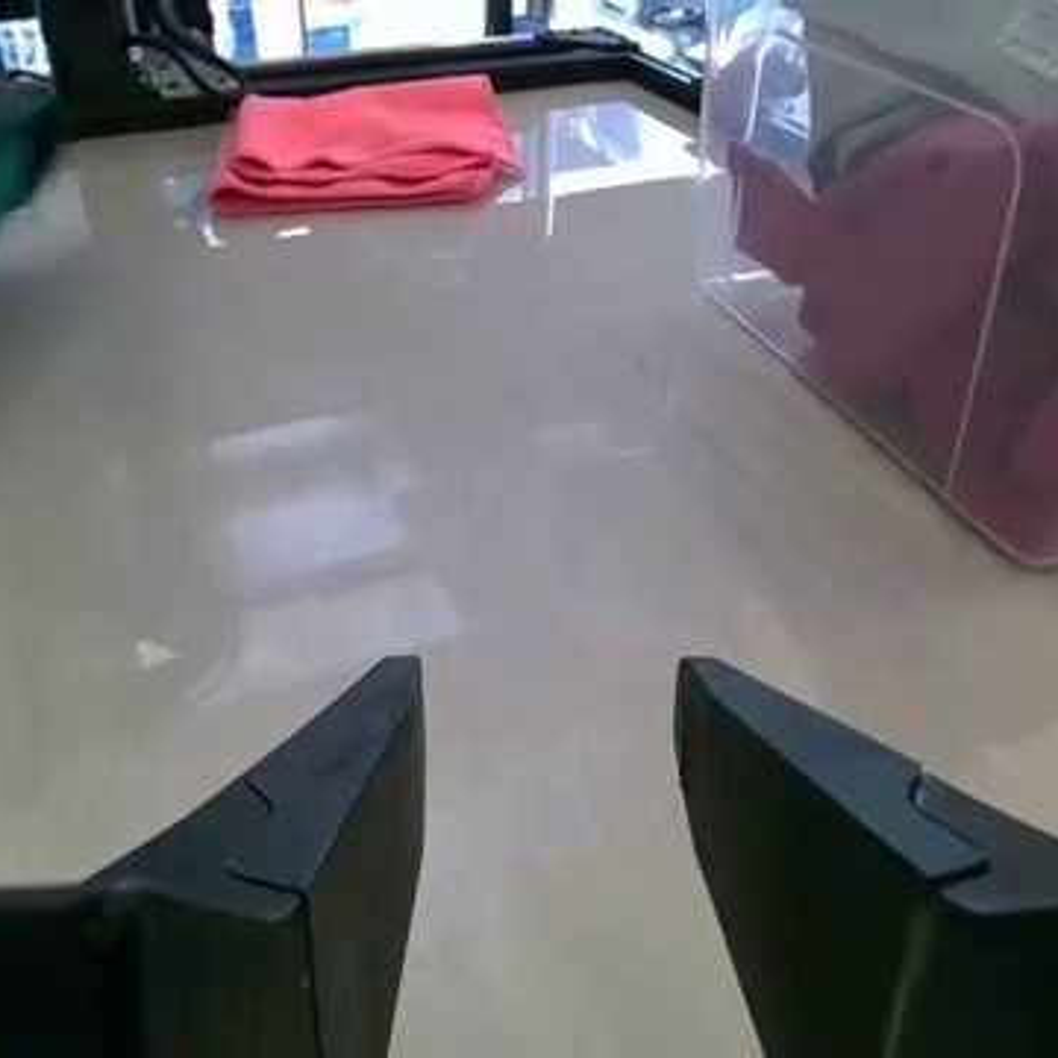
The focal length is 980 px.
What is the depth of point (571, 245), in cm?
46.7
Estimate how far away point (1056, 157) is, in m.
0.23
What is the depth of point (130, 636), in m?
0.26
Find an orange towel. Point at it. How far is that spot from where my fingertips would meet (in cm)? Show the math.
Where the fingertips would meet: pixel (568, 703), depth: about 10.9 cm
Orange towel: pixel (386, 145), depth: about 53.8 cm
Forward = object depth - fingertip depth = 53.8 - 10.9 = 42.9 cm
Right of the fingertips: about -5.9 cm
Down from the fingertips: about -23.5 cm
Straight-line distance = sqrt(forward^2 + right^2 + down^2) = sqrt(42.9^2 + (-5.9)^2 + (-23.5)^2) = 49.3 cm
